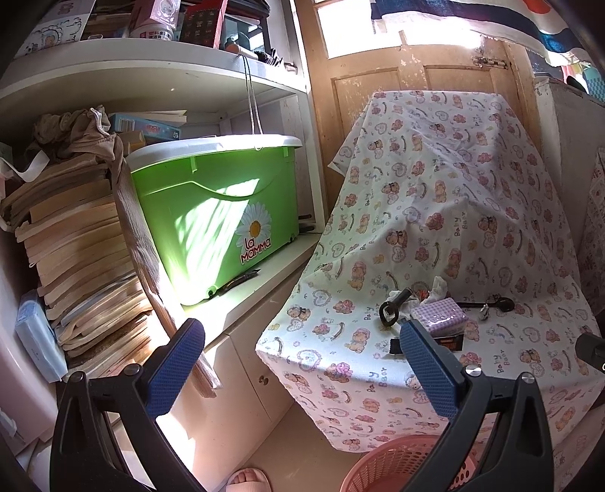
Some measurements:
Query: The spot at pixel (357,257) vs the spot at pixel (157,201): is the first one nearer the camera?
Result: No.
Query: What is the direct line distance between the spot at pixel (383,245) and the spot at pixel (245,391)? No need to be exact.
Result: About 15 inches, straight-line.
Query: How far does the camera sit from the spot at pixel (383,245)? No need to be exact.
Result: Roughly 15 inches.
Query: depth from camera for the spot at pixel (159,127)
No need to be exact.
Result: About 13 inches.
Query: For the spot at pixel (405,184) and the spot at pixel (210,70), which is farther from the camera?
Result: The spot at pixel (405,184), I'd say.
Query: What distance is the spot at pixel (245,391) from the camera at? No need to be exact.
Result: 16 inches or so.
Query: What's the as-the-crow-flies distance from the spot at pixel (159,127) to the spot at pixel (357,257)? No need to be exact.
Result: Approximately 18 inches.
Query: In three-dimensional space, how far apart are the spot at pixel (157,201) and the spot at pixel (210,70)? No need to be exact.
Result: 9 inches or so.
